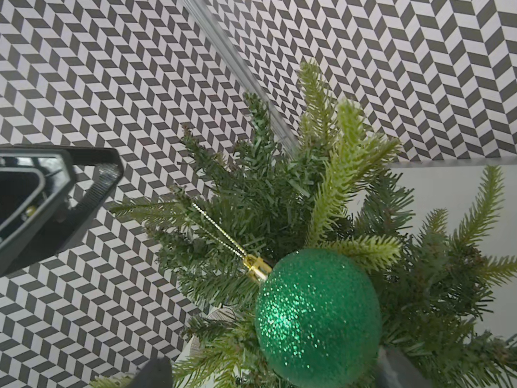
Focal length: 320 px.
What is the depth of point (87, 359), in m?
0.71
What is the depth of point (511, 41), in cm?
40.6
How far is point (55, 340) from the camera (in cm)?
66.7
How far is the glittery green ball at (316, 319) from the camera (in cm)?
13.7
